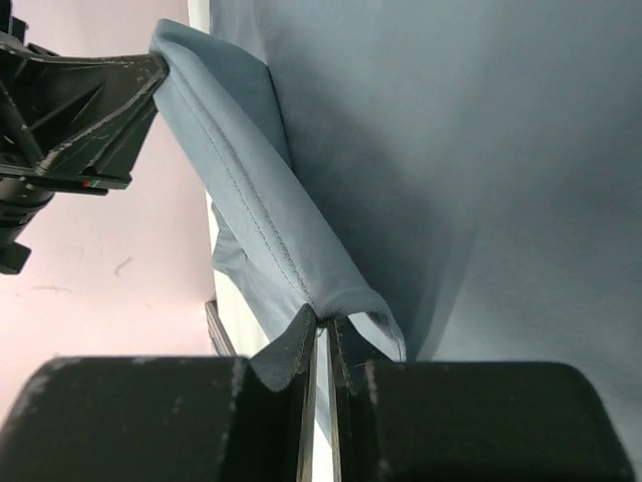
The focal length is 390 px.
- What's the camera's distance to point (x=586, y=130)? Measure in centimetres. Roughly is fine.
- Approximately 9 cm
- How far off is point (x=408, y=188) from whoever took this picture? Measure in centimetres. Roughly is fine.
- Approximately 15 cm
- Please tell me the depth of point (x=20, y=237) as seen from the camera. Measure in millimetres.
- Approximately 498 mm
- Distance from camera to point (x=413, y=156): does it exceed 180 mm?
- No
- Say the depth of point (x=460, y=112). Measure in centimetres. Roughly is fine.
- Approximately 11 cm
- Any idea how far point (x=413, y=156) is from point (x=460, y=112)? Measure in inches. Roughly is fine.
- Approximately 1 in
